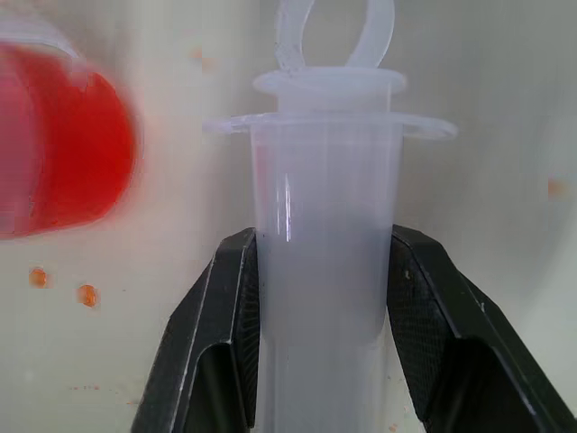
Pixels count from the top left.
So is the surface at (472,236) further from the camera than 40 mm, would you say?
Yep
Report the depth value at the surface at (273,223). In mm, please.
About 84 mm
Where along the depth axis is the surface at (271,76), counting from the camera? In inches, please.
About 3.3 in
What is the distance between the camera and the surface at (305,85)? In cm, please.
About 7.9 cm
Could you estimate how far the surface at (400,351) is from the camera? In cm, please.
About 8.0 cm
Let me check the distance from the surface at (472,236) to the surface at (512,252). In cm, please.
About 1.2 cm
